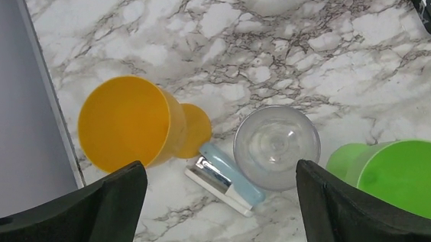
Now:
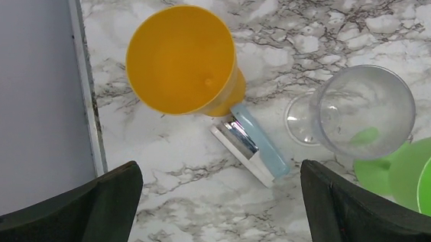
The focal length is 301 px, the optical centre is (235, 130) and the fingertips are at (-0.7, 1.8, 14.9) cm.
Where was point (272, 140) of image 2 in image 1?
[243, 171]
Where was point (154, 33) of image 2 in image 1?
[101, 104]
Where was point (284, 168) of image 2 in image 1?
[259, 195]
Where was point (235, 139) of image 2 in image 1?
[210, 176]
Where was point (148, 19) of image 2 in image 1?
[94, 90]
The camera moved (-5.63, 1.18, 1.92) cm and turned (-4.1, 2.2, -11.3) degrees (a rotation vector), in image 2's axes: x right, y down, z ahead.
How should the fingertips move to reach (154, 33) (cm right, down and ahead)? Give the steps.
In image 1: (101, 104)
Lens distortion: small
Corrected for the turn = (101, 104) rotated by (4.1, -2.2, 11.3) degrees = (95, 54)
Shift in x = 95 - 154 = -59 px
Pixels from centre = 95 - 235 = -140 px
Depth = (focal length * move right - pixels from centre * move ahead) / shift = (301 * (-5.63) - (-140) * 1.92) / (-59) = (-1694.63 - (-268.8)) / (-59) = -1425.83 / (-59) = 24.2 cm
Right of the camera = (x - centre x) * depth / focal length = (154 - 235) * 24.2 / 301 = -6.5 cm
Down from the camera = (y - centre y) * depth / focal length = (33 - 130) * 24.2 / 301 = -7.8 cm
From the fingertips = (right, down, depth) - fingertips = (-6.5, -7.8, 24.2) - (-0.7, 1.8, 14.9) = (-5.8, -9.6, 9.3) cm
Between the fingers? no
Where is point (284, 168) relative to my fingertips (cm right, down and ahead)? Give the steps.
In image 1: (259, 195)
Lens distortion: small
Corrected for the turn = (259, 195) rotated by (4.1, -2.2, 11.3) degrees = (236, 175)
Shift in x = 236 - 284 = -48 px
Pixels from centre = 236 - 235 = 1 px
Depth = (focal length * move right - pixels from centre * move ahead) / shift = (301 * (-5.63) - 1 * 1.92) / (-48) = (-1694.63 - 1.92) / (-48) = -1696.55 / (-48) = 35.3 cm
Right of the camera = (x - centre x) * depth / focal length = (284 - 235) * 35.3 / 301 = 5.7 cm
Down from the camera = (y - centre y) * depth / focal length = (168 - 130) * 35.3 / 301 = 4.5 cm
From the fingertips = (right, down, depth) - fingertips = (5.7, 4.5, 35.3) - (-0.7, 1.8, 14.9) = (6.4, 2.7, 20.4) cm
Between the fingers? no
